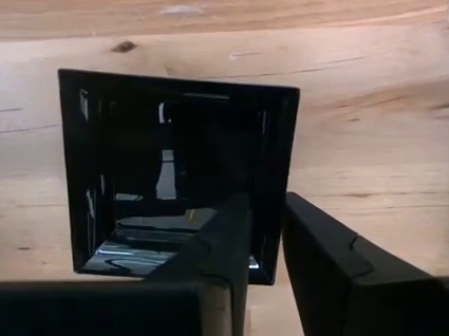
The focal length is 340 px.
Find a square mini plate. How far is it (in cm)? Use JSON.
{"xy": [178, 144], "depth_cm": 10.3}
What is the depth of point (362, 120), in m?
0.112
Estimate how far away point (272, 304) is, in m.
0.132
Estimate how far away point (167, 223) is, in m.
0.112
